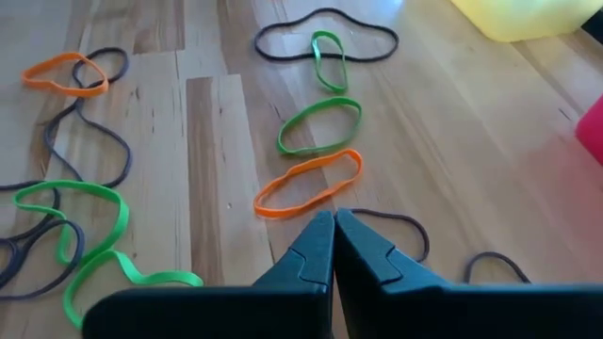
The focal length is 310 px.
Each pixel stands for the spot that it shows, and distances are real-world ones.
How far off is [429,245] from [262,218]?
0.328ft

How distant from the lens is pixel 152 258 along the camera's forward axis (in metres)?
0.17

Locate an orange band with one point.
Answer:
(307,184)

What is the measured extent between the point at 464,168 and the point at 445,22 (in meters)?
0.18

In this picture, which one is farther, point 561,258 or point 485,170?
point 485,170

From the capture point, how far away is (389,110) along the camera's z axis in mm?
240

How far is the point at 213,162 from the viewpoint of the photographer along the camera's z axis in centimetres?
20.4

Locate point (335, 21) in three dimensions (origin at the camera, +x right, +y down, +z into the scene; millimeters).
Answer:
(28, -148, 304)

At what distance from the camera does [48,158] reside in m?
0.20

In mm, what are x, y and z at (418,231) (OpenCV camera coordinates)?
(67, 37, 186)

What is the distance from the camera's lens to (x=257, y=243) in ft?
0.58

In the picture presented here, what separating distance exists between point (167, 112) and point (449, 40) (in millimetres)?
265

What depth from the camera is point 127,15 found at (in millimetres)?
290

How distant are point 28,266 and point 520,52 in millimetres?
411

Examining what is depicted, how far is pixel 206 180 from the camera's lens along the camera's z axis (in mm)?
197

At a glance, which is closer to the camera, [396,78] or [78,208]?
[78,208]

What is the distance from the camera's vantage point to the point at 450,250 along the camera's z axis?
0.18 m

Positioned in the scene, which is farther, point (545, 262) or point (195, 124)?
point (195, 124)
